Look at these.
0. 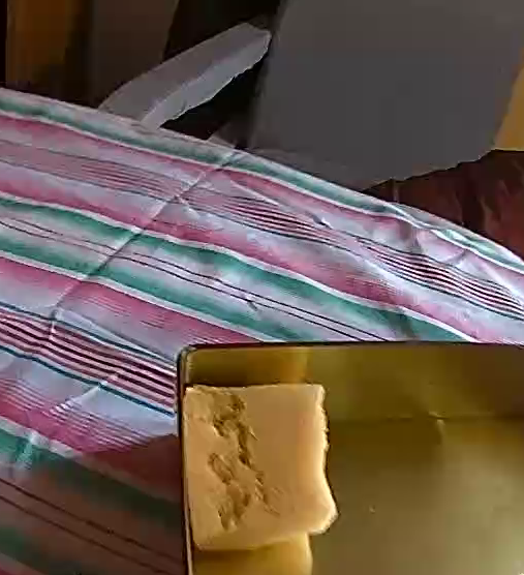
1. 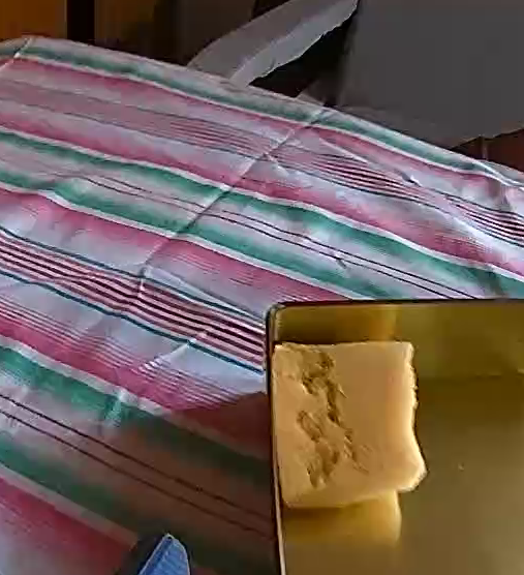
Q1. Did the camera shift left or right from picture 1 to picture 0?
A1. right

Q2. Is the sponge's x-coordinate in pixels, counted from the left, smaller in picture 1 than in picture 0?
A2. no

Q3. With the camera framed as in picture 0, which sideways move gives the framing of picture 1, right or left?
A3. left

